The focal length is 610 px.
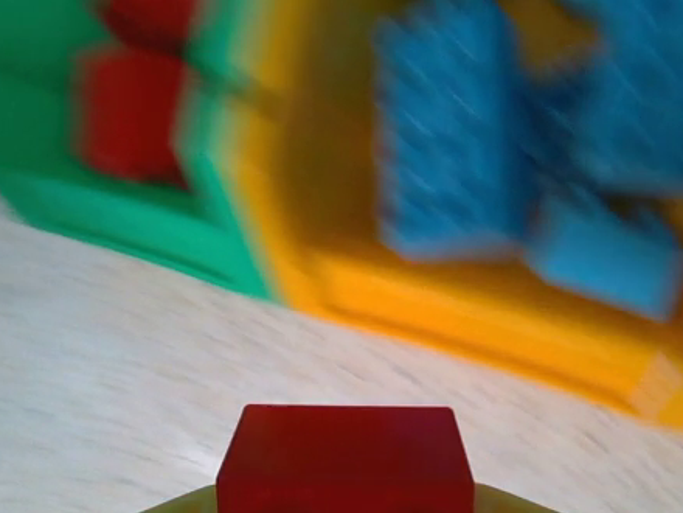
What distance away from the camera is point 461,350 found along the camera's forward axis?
6.65 inches

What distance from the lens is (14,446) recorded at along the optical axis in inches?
11.16

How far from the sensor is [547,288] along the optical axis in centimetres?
15.7

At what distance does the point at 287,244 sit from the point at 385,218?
1.17 inches

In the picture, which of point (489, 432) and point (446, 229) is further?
point (489, 432)

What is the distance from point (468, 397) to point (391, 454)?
0.141 metres

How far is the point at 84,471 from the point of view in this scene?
267 mm

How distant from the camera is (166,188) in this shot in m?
0.210

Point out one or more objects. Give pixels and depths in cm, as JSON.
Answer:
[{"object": "red lego", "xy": [345, 512], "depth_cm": 6.1}]

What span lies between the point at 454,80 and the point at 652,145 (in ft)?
0.164

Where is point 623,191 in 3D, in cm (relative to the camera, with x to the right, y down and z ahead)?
(7.0, -1.6, 15.1)

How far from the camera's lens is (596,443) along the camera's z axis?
0.185 m

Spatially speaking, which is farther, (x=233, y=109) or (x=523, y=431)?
(x=523, y=431)

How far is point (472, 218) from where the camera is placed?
0.150m

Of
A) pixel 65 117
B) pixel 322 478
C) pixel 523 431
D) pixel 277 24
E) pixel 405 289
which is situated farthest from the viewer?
pixel 65 117

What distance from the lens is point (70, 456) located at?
0.885ft

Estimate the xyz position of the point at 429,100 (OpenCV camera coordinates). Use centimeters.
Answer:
(2.3, -4.0, 16.1)

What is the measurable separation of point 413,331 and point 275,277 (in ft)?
0.140
